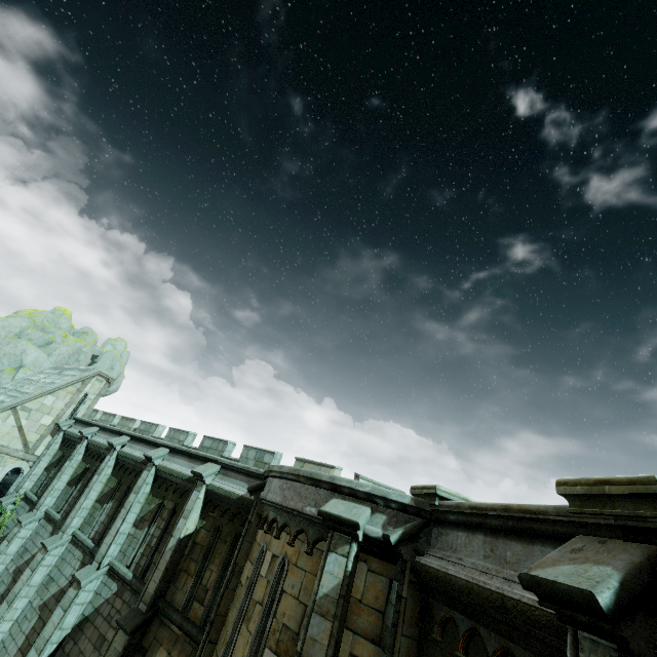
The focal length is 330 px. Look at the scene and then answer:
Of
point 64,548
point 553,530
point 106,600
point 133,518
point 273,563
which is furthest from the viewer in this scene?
point 64,548

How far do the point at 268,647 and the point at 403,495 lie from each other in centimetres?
372

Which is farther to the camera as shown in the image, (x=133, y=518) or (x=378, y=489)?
(x=133, y=518)

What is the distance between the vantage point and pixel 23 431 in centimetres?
1962

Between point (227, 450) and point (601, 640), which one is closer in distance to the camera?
point (601, 640)

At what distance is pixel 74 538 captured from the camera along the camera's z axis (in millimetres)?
14516

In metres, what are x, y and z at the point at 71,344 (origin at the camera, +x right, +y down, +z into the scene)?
(-28.21, 1.75, 36.03)

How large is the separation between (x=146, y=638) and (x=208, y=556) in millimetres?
2748

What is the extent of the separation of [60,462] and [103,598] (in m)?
10.9

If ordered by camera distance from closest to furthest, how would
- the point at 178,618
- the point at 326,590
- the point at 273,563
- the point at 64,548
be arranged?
the point at 326,590
the point at 273,563
the point at 178,618
the point at 64,548

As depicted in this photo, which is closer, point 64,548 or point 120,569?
point 120,569

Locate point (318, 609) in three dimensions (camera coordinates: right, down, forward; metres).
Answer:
(-0.17, 4.75, 5.56)

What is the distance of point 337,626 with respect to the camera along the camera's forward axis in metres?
5.29

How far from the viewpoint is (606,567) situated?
8.46 ft

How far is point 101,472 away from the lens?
1584 cm

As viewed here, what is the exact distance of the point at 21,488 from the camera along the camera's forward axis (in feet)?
62.0

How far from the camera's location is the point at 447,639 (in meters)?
4.57

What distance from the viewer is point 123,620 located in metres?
10.1

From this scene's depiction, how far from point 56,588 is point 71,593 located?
2.12 metres

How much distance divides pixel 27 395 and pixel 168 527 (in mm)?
14569

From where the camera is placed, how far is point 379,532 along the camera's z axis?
5852mm

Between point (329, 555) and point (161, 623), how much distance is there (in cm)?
843

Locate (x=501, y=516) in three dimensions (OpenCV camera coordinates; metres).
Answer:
(2.20, 2.40, 4.18)
